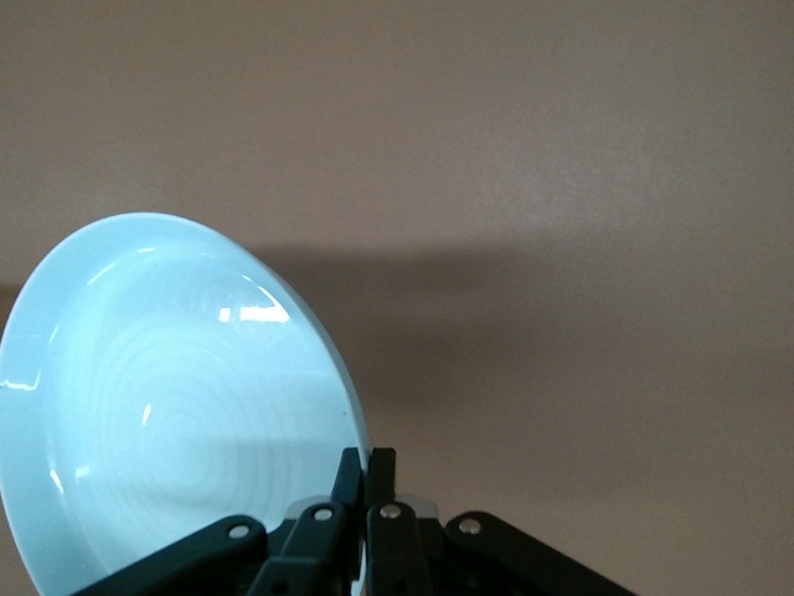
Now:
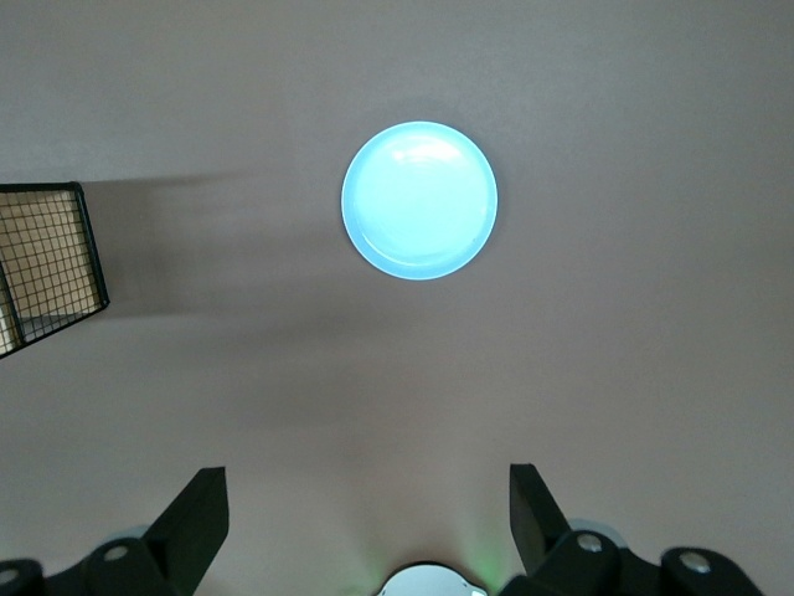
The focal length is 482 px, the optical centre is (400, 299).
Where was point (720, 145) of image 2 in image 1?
out of view
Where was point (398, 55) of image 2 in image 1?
[340, 135]
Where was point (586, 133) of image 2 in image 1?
[650, 281]
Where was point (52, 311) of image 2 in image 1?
out of view
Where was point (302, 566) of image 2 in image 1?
out of view
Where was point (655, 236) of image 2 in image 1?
[776, 472]
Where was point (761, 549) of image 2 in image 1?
out of view
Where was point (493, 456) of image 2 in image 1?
out of view
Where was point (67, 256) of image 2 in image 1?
out of view
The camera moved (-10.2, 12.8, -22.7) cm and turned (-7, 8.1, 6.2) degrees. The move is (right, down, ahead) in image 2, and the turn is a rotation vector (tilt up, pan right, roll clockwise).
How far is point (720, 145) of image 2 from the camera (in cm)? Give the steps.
Match in image 1: out of view, so can't triangulate
Depth by eye ≈ 56.6 cm
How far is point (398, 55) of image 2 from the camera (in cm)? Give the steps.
Match in image 1: (340, 135)
Lens distortion: small
With the camera's turn undone = (340, 135) rotated by (7, -8.1, -6.2) degrees = (242, 72)
Parallax in x = 242 − 398 = -156 px
Pixels from centre = 242 − 400 = -158 px
Depth = (focal length × move right − pixels from centre × move ahead) ÷ parallax = (482 × (-10.2) − (-158) × (-22.7)) ÷ (-156) = (-4916.4 − 3586.6) ÷ (-156) = -8503 ÷ (-156) = 54.5 cm
